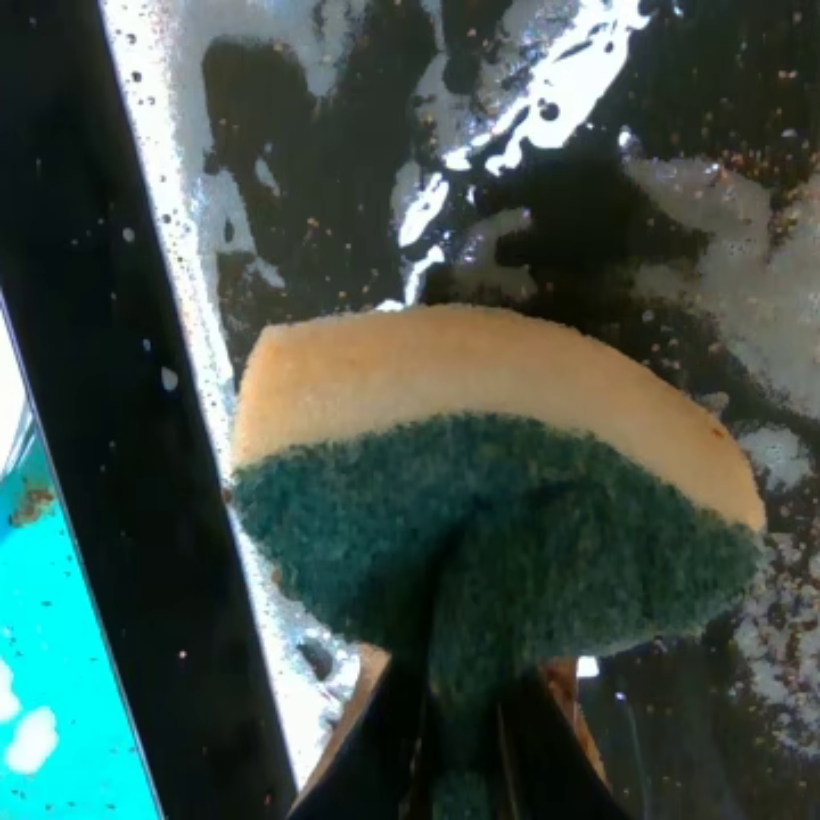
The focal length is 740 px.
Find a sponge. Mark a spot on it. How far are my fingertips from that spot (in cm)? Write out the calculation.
Where the fingertips would meet: pixel (456, 678), depth ≈ 9.5 cm
Sponge: pixel (497, 497), depth ≈ 8.0 cm
Forward = object depth − fingertip depth = 8.0 − 9.5 = -1.5 cm
Right of the fingertips ≈ 0.4 cm
Down from the fingertips ≈ -2.5 cm
Total distance = √(forward² + right² + down²) = √((-1.5)² + 0.4² + (-2.5)²) = 2.9 cm
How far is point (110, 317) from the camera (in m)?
0.132
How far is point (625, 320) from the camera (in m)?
0.141
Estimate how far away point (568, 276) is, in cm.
14.0
